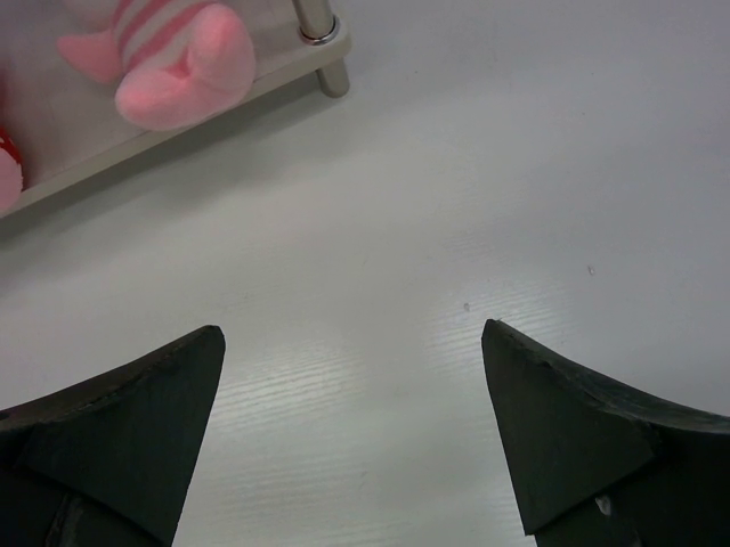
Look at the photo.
How far away from the fingertips is the striped pink toy at column 180, row 54?

21.6 cm

